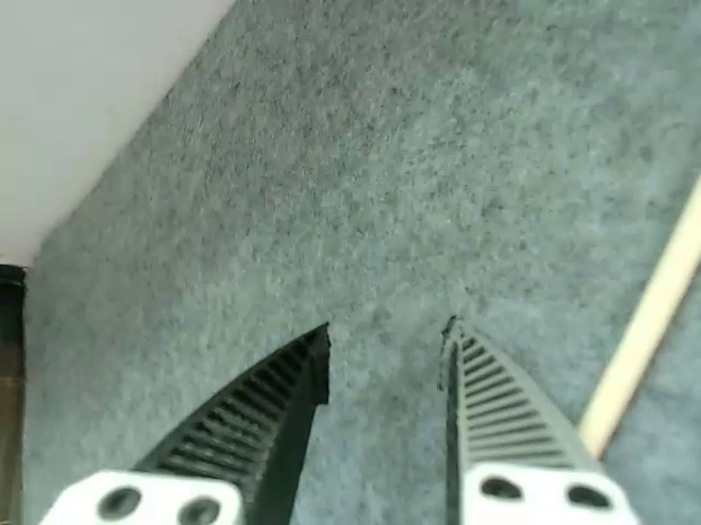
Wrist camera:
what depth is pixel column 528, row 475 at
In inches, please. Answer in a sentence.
Pixel column 528, row 475 lies at roughly 3.0 in from the camera.

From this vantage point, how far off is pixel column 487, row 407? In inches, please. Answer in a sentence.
In this image, the depth of pixel column 487, row 407 is roughly 3.8 in.

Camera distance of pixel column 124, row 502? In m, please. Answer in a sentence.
Pixel column 124, row 502 lies at roughly 0.075 m from the camera.

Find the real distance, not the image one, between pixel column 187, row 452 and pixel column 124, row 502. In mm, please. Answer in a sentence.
Pixel column 124, row 502 lies at a distance from pixel column 187, row 452 of about 14 mm.

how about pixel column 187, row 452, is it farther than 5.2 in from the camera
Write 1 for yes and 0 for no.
0

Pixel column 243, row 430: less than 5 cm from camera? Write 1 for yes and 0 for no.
0

